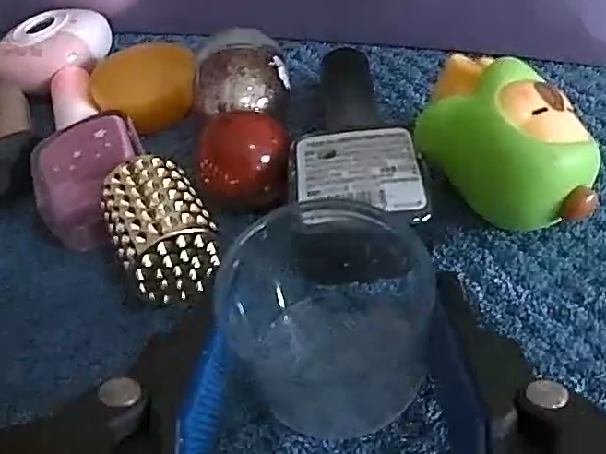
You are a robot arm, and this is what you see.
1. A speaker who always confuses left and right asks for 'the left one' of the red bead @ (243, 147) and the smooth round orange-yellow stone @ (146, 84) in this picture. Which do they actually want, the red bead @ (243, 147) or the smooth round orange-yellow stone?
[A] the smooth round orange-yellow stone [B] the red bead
B
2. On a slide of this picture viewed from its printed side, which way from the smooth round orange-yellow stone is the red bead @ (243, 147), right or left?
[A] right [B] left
A
